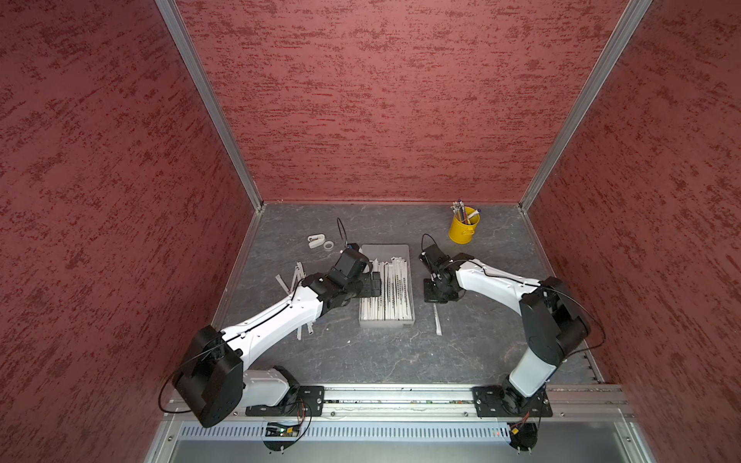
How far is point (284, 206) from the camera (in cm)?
122.6
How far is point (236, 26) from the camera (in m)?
0.756
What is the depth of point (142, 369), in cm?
66.6
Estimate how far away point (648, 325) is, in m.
0.698
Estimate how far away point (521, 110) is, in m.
0.943
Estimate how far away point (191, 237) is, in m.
0.831
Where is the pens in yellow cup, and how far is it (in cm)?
(457, 207), 97.7 cm
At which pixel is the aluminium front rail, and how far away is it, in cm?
(599, 401), 77.5 cm
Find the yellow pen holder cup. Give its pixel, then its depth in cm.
(460, 232), 105.1 cm
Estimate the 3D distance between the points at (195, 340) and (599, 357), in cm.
107.2
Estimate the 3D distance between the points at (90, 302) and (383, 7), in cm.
92.7
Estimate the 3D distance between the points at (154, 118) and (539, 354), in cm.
100.1
